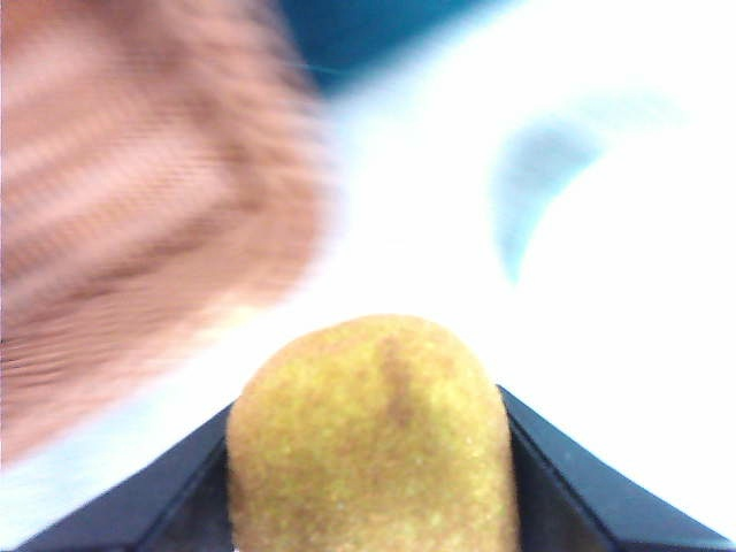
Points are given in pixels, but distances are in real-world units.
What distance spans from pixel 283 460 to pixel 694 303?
269 millimetres

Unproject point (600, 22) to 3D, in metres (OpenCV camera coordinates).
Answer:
(0.102, -0.116, 0.239)

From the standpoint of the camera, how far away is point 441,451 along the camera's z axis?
8.4 centimetres

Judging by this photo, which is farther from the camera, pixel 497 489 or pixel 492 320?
pixel 492 320

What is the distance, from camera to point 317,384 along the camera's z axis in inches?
3.47

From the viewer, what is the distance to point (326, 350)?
0.094 metres

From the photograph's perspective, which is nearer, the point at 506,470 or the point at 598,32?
the point at 506,470

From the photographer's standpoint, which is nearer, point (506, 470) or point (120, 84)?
point (506, 470)

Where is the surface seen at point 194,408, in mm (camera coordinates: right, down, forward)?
(-88, 65, 255)

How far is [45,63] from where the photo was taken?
20.6 cm

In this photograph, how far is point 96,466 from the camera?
255mm

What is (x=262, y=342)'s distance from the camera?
251 millimetres

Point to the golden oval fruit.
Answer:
(375, 437)

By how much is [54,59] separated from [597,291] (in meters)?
0.266

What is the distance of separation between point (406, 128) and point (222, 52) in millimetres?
86

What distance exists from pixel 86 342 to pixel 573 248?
22.2cm

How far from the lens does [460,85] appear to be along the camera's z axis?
0.776ft

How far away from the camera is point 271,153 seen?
0.654 feet
